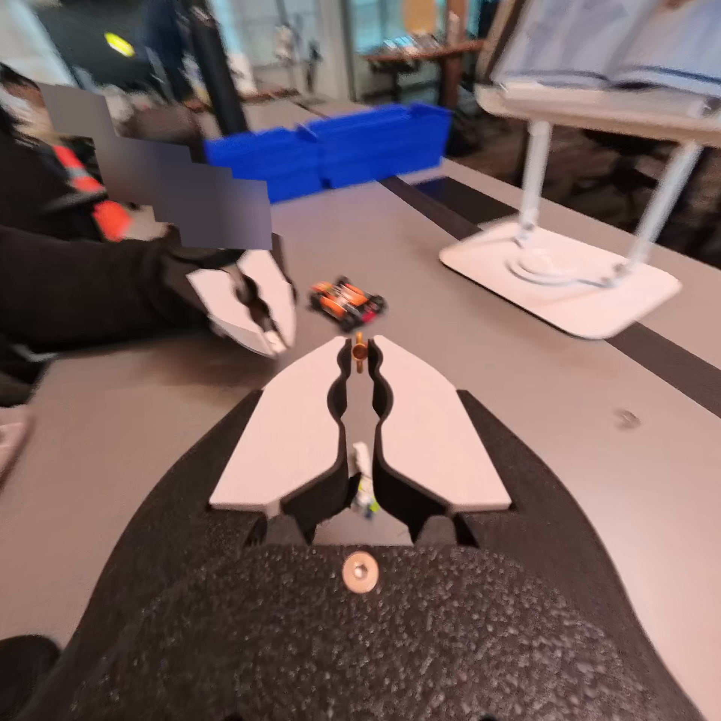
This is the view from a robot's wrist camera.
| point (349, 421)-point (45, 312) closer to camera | Point (349, 421) |
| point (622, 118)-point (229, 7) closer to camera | Point (622, 118) |
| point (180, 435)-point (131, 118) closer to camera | Point (131, 118) |
